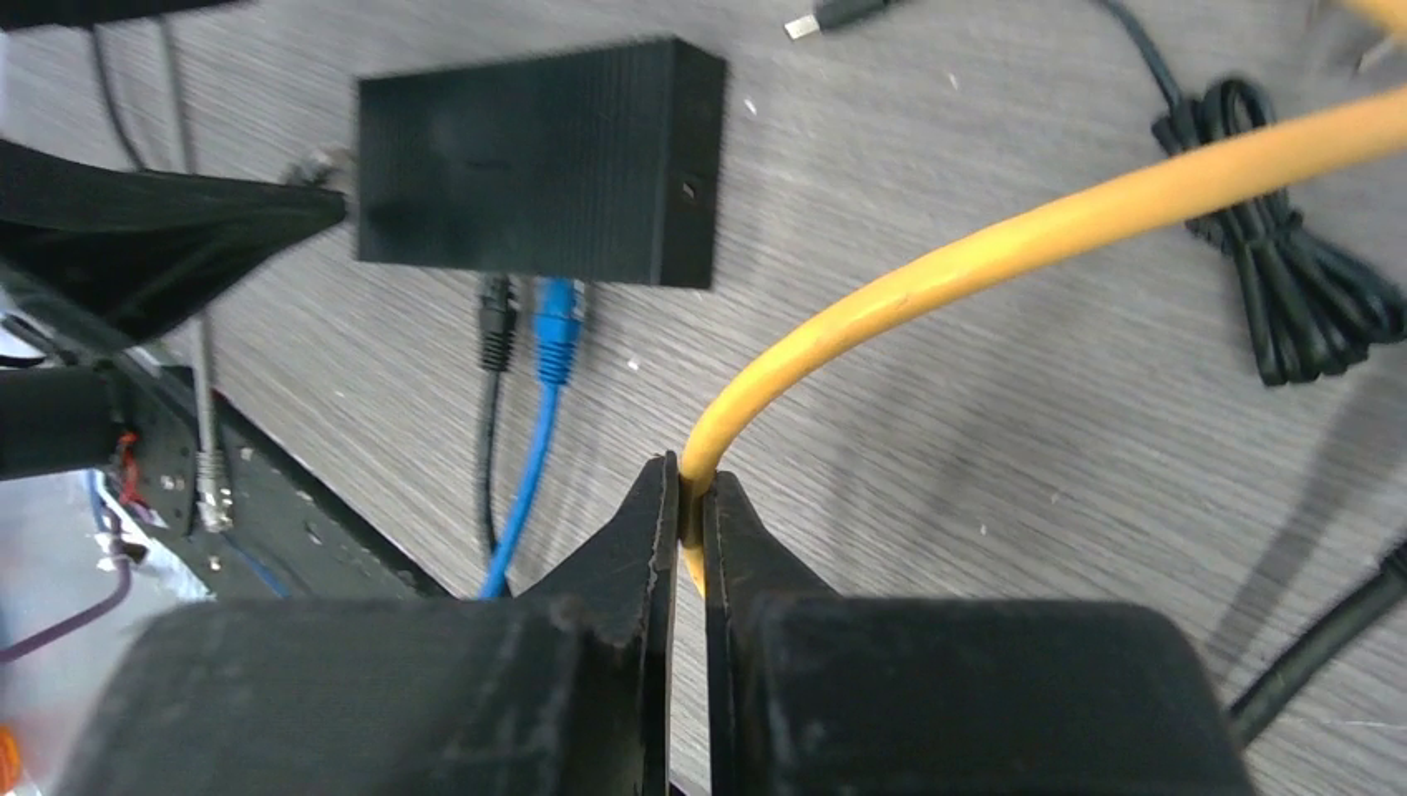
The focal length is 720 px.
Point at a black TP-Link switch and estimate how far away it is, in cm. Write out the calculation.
Location: (540, 158)
Opposite edges: (530, 274), (543, 59)
Apparent size = √((543 - 530)² + (274 - 59)²) = 215 px
Real size ≈ 6.2 cm
Distance = focal length · real size / apparent size = 720 · 6.2 / 215 = 20.8 cm
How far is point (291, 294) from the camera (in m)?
0.337
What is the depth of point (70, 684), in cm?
55.1
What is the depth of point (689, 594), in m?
0.081
